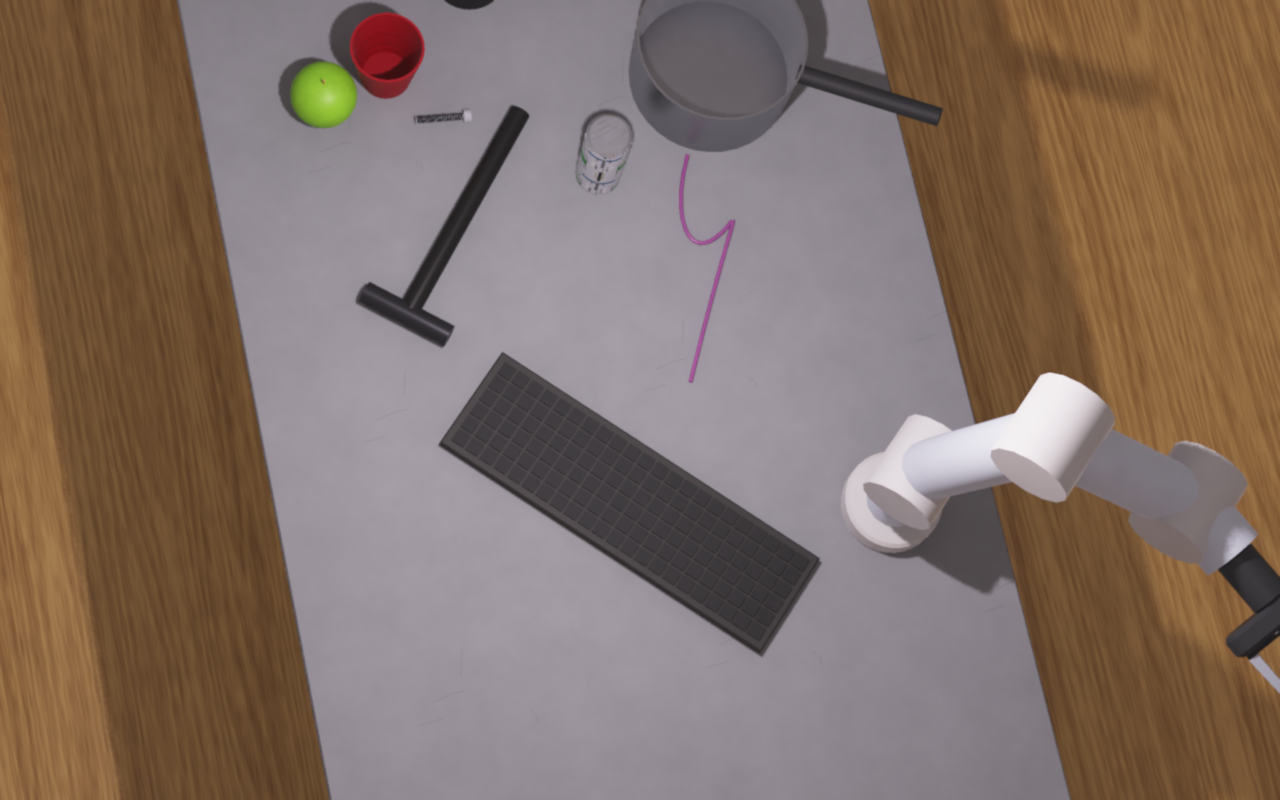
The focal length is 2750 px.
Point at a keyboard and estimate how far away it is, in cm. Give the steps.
Pixel: (630, 502)
Endpoints: (471, 398), (789, 605)
Apparent size = sqrt((789 - 471)^2 + (605 - 398)^2) = 379 px
True size: about 43.2 cm
Depth = focal length * true size / apparent size = 2750 * 43.2 / 379 = 313.5 cm
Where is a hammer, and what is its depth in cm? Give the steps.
Pixel: (447, 241)
Endpoints: (402, 323), (509, 109)
Apparent size = sqrt((509 - 402)^2 + (323 - 109)^2) = 239 px
True size: about 29.3 cm
Depth = focal length * true size / apparent size = 2750 * 29.3 / 239 = 337.1 cm
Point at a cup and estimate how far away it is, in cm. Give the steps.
Pixel: (386, 53)
Endpoints: (374, 15), (404, 90)
Apparent size = sqrt((404 - 374)^2 + (90 - 15)^2) = 81 px
True size: about 9.6 cm
Depth = focal length * true size / apparent size = 2750 * 9.6 / 81 = 325.9 cm
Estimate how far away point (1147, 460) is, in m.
2.74
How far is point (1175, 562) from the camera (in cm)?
394.9
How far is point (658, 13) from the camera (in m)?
3.28
